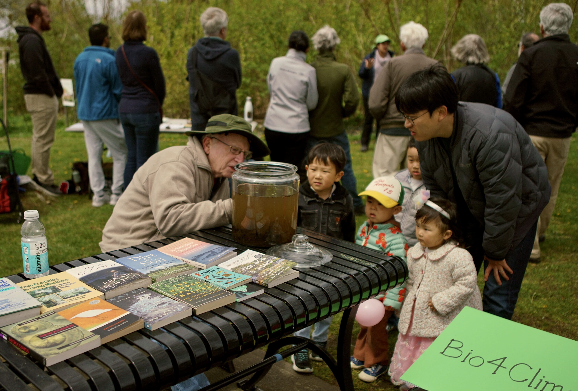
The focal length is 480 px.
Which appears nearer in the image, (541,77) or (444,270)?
(444,270)

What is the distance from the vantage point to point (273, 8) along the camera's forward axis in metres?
11.3

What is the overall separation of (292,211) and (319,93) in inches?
133

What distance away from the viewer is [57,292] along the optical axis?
1473 mm

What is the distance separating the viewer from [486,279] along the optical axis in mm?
2592

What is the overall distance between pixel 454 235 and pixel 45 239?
1955 millimetres

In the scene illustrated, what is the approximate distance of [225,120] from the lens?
96.6 inches

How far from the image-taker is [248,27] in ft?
37.9

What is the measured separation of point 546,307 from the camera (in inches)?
141

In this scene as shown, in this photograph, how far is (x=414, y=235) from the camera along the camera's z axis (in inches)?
125

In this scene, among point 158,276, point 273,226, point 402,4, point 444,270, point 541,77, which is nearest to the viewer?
point 158,276

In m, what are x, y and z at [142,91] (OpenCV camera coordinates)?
(-1.65, -1.18, 5.43)

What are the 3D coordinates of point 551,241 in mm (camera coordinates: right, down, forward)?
(2742, 475, 5016)

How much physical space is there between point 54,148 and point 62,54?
182 inches

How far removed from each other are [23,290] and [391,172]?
393 cm

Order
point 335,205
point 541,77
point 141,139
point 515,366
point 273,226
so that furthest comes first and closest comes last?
point 141,139 → point 541,77 → point 335,205 → point 273,226 → point 515,366

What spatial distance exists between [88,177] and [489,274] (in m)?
5.59

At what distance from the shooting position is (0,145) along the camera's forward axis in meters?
10.3

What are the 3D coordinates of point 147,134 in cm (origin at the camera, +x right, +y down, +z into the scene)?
(-164, -70, 554)

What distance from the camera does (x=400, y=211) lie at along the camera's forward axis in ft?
9.65

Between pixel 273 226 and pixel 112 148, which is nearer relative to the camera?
pixel 273 226

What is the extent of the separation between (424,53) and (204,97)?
231 cm

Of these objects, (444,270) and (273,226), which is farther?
(444,270)
